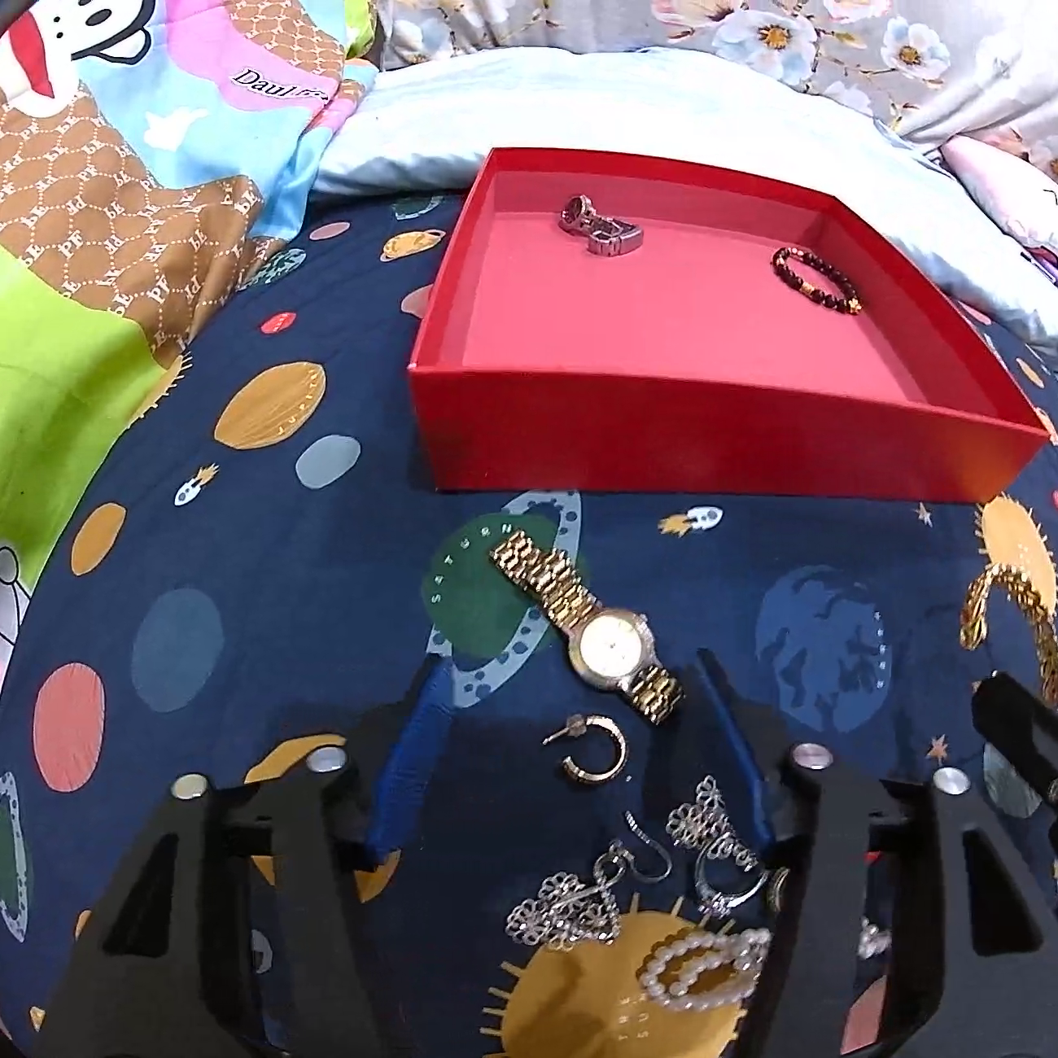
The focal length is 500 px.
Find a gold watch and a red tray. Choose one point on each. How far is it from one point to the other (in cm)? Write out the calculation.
Gold watch: pixel (609, 644), depth ≈ 12.7 cm
Red tray: pixel (582, 339), depth ≈ 20.2 cm
Offset in the image plane ≈ 11.1 cm
Depth offset = 20.2 − 12.7 = 7.5 cm
Distance = √(offset in the image plane² + depth offset²) = √(11.1² + 7.5²) = 13.4 cm
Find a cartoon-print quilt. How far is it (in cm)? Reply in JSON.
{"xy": [261, 567], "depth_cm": 13.6}
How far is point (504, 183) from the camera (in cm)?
25.9
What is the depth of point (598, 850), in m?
0.103
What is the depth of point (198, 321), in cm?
21.2
